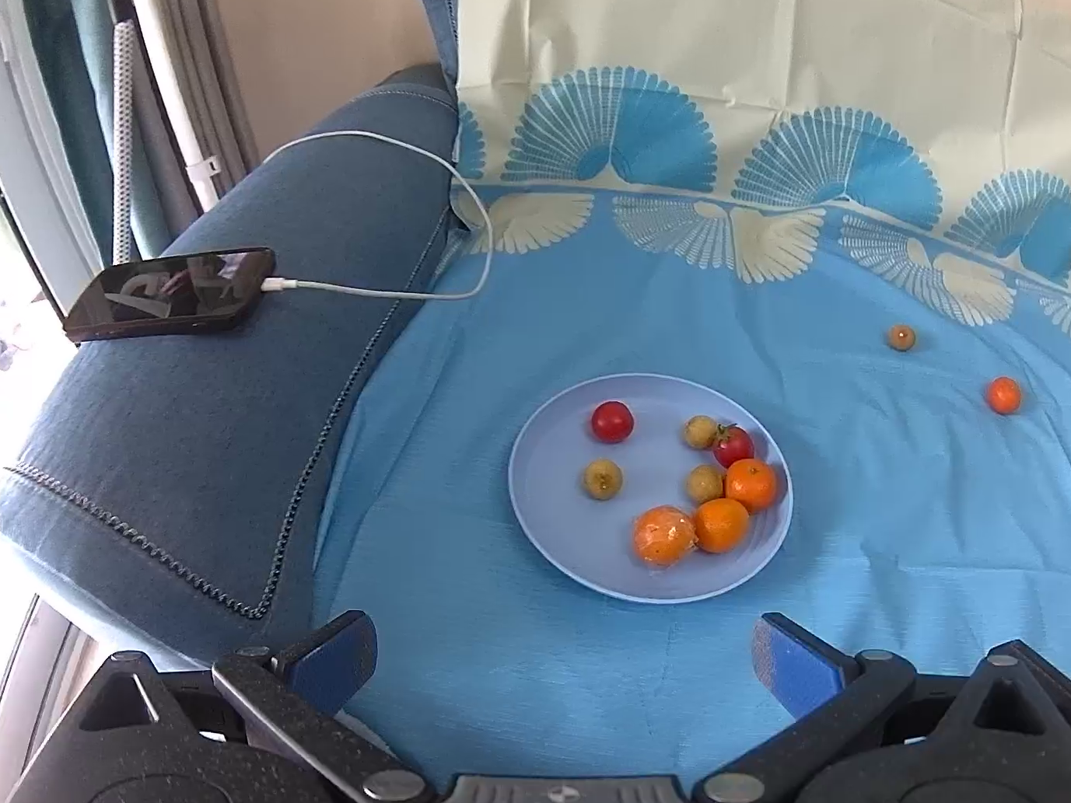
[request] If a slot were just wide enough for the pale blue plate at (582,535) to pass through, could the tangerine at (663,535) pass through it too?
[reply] yes
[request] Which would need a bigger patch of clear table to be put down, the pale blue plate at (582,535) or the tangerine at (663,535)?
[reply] the pale blue plate
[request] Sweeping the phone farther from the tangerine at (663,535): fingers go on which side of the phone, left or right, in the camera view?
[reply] right
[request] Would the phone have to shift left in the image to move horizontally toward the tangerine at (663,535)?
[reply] no
